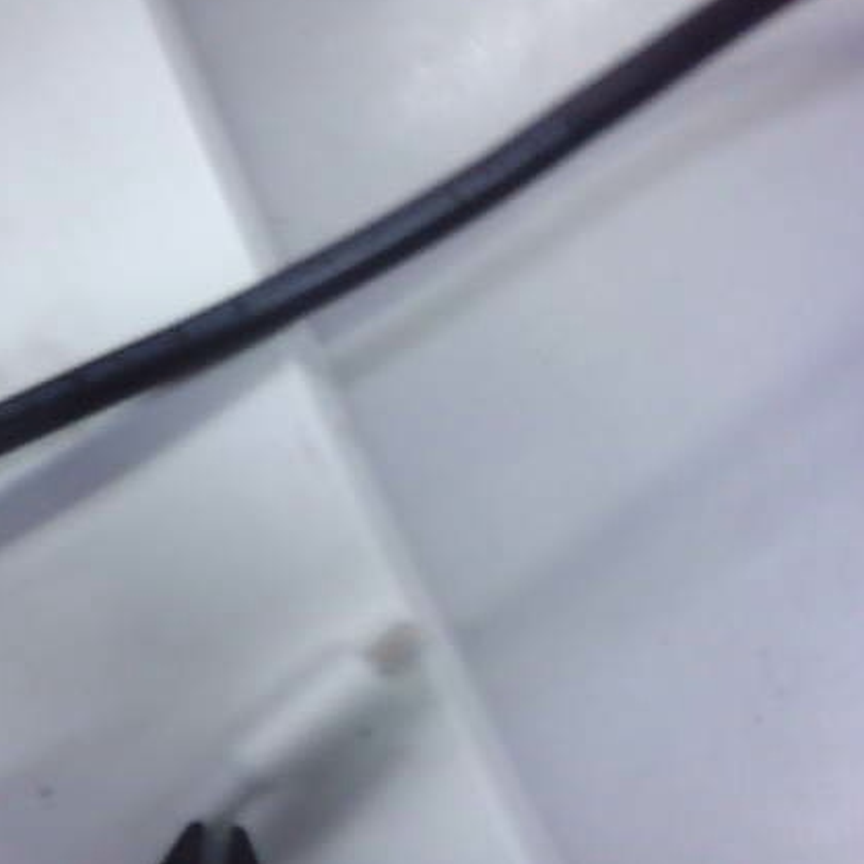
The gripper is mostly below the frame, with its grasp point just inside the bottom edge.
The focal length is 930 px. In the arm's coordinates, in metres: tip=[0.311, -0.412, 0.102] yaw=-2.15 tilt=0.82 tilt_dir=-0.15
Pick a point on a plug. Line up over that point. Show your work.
Plug: at (322, 712)
Where the gripper would land: (283, 821)
Offset right in the picture: about 0.005 m
Offset up in the picture: about 0.013 m
Picture right, in the arm's axes = (cos(yaw), sin(yaw)) = (cos(-2.15), sin(-2.15)) = (-0.547, -0.837)
Picture up, in the arm's axes = (-sin(yaw), cos(yaw)) = (0.837, -0.547)
Move = offset right * picture right + offset up * picture up = 0.005 * (-0.547, -0.837) + 0.013 * (0.837, -0.547) = (0.008, -0.011) m
New position = tip + move = (0.311, -0.412) + (0.008, -0.011) = (0.319, -0.423) m
Distance to move = sqrt(0.008^2 + (-0.011)^2) = 0.014 m
Lined up before moving (within 0.02 m)? 0.014 < 0.02, so yes
